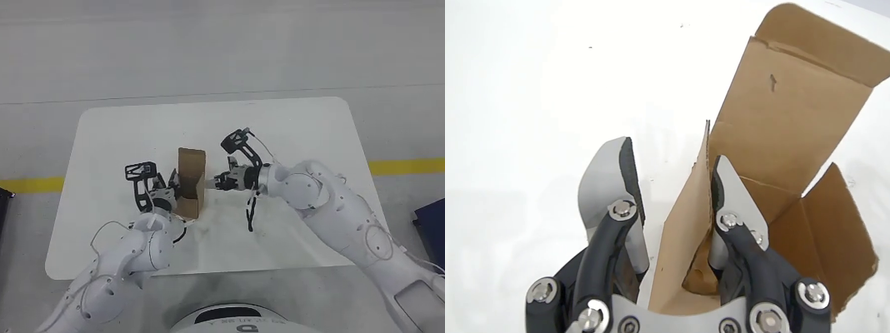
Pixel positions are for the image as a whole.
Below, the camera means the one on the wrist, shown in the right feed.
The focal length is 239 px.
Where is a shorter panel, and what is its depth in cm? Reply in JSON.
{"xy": [840, 238], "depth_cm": 12.1}
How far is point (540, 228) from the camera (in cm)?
18.8
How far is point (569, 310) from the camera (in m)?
0.069
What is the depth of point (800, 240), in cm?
14.7
